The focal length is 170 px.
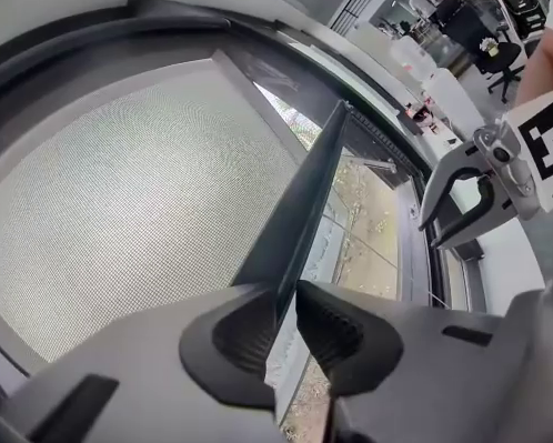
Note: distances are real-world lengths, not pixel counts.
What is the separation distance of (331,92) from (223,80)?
33.6 cm

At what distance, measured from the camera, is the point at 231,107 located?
41.3cm

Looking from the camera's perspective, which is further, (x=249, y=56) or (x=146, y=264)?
(x=249, y=56)

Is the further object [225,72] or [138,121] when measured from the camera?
[225,72]

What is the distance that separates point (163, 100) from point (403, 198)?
71.3cm

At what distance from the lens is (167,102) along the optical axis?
0.956 feet

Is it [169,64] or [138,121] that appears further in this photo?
[169,64]

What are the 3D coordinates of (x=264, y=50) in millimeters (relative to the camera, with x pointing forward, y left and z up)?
(336, 41, 484)

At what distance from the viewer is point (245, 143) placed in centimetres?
42.9

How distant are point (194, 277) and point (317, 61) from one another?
24.42 inches

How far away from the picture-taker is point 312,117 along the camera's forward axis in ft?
1.527

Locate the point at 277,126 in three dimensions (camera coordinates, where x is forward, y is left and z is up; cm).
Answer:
(50.0, 0.1, 31.5)

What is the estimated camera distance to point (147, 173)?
10.27 inches

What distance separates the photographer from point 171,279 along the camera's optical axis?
265 millimetres

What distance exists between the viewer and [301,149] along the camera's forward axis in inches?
21.06

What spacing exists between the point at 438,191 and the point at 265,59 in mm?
537

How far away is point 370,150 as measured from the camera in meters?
0.454
